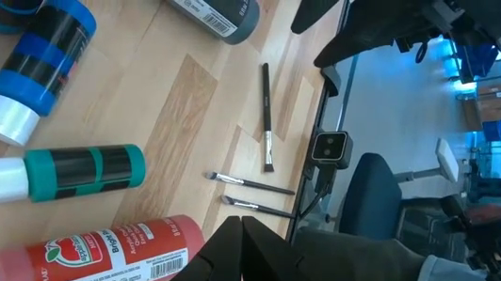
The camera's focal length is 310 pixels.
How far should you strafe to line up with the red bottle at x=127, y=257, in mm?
Left: 70 mm
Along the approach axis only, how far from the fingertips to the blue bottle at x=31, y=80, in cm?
9 cm
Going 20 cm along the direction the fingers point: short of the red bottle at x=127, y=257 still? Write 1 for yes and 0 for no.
0
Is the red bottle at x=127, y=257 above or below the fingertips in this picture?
Below
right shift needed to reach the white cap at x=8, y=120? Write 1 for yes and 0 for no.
0
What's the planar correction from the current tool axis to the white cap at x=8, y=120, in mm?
Left: 131 mm / up: 24 mm
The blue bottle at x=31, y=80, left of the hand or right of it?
Left
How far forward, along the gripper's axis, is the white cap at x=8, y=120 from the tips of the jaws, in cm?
8 cm
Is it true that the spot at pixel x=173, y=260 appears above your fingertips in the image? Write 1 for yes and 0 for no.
0
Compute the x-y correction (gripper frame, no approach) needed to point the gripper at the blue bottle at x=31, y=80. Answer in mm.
Left: 120 mm / up: 46 mm
